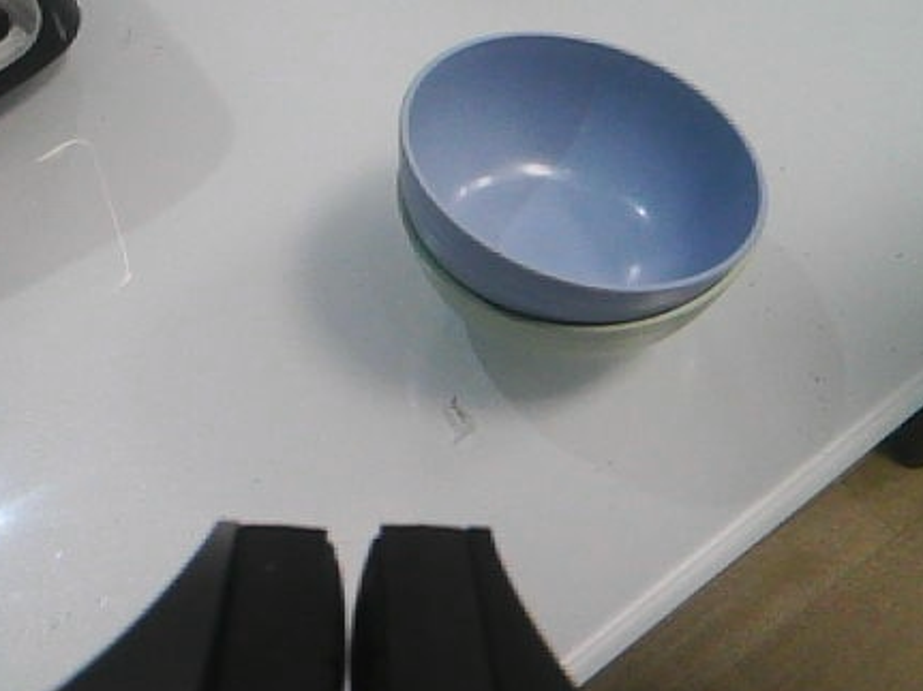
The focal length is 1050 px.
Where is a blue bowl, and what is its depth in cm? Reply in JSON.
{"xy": [577, 182], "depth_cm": 43.3}
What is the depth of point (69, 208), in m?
0.472
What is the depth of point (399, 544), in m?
0.111
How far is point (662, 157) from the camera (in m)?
0.420
